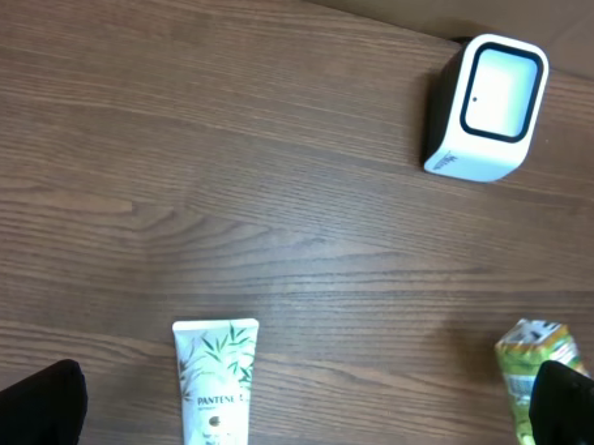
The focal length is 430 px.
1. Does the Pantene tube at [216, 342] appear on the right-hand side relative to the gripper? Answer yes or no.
No.
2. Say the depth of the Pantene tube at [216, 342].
15.1 inches.
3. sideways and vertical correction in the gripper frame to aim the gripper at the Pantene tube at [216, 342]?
3.1 inches to the left and 7.3 inches down.
